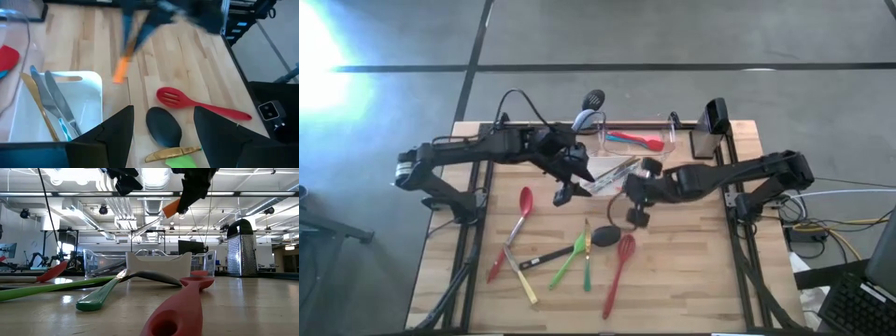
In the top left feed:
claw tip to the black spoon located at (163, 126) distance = 24.4cm
